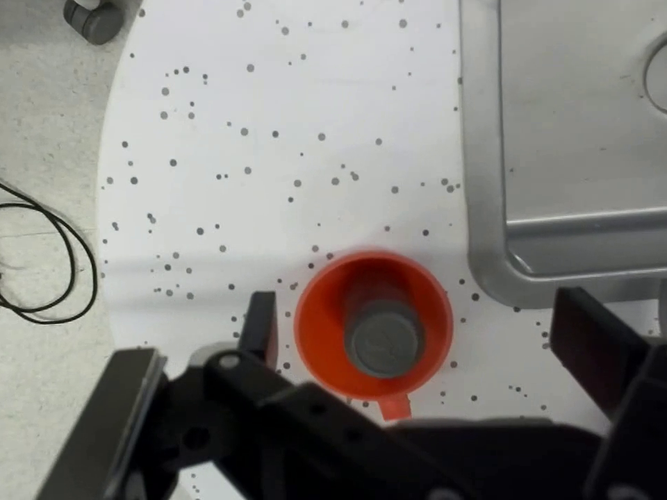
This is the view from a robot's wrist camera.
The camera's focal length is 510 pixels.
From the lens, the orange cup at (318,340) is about 19.2 centimeters away.
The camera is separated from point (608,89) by 26.6 centimeters.
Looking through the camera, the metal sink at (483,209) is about 21.3 centimeters away.
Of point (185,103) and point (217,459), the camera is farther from point (185,103).
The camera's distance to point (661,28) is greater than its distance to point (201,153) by 4.1 centimeters.
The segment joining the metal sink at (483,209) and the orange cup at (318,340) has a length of 8.8 centimeters.
